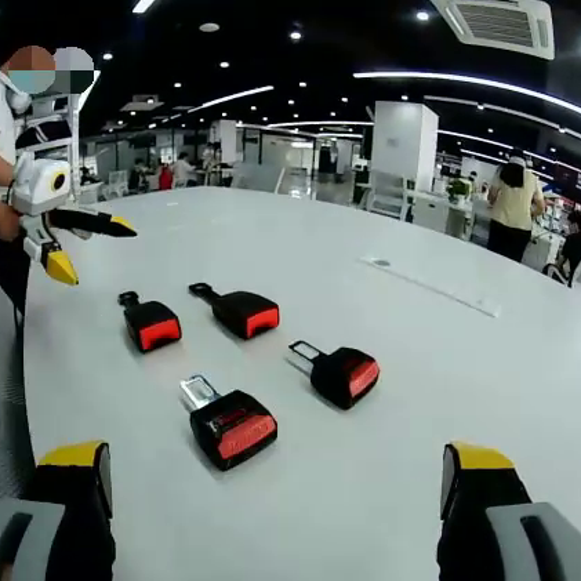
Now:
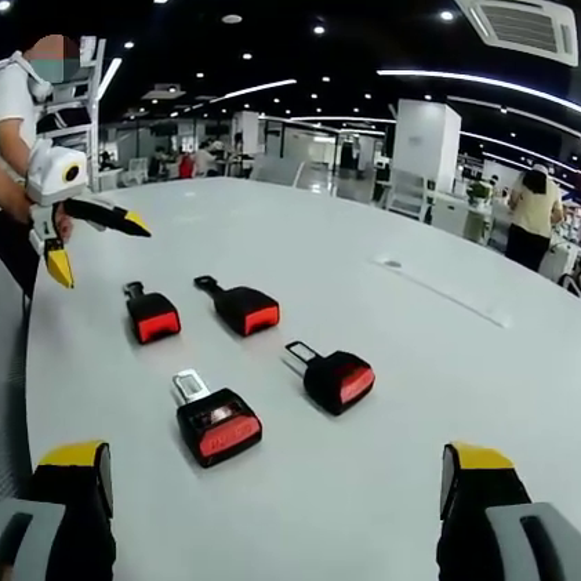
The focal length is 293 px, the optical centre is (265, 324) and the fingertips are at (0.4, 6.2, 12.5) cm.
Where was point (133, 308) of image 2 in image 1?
[131, 317]
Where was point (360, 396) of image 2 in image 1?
[367, 389]
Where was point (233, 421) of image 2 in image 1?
[250, 422]
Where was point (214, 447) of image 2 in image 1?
[232, 449]
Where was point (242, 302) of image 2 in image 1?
[241, 306]
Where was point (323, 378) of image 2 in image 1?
[330, 375]
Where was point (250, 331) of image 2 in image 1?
[252, 334]
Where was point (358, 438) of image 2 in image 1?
[367, 432]
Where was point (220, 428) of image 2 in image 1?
[237, 430]
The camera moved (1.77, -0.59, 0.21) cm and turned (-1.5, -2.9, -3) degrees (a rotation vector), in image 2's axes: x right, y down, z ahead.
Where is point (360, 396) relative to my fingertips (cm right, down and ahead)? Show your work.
Match in image 1: (367, 389)
Lens distortion: small
Without the rotation = (367, 389) rotated by (1.5, 2.9, 3) degrees = (380, 388)
Disparity in x = 380 − 360 = 20 px
Pixels from centre = 380 − 265 = 115 px
Depth = (focal length × move right − pixels from centre × move ahead) / disparity = (293 × 1.77 − 115 × 0.21) / 20 = (518.61 − 24.15) / 20 = 494.46 / 20 = 24.7 cm
Right of the camera ≈ 8.6 cm
Down from the camera ≈ 6.5 cm
Offset = (right, down, depth) − fingertips = (8.6, 6.5, 24.7) − (0.4, 6.2, 12.5) = (8.2, 0.3, 12.2) cm
Is that point where the fingertips would close? no
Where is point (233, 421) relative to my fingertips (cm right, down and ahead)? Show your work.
Match in image 1: (250, 422)
Lens distortion: small
Without the rotation = (250, 422) rotated by (1.5, 2.9, 3) degrees = (260, 413)
Disparity in x = 260 − 233 = 27 px
Pixels from centre = 260 − 265 = -5 px
Depth = (focal length × move right − pixels from centre × move ahead) / disparity = (293 × 1.77 − (-5) × 0.21) / 27 = (518.61 − (-1.05)) / 27 = 519.66 / 27 = 19.2 cm
Right of the camera ≈ -2.2 cm
Down from the camera ≈ 6.6 cm
Offset = (right, down, depth) − fingertips = (-2.2, 6.6, 19.2) − (0.4, 6.2, 12.5) = (-2.6, 0.4, 6.7) cm
Is that point where the fingertips would close? no
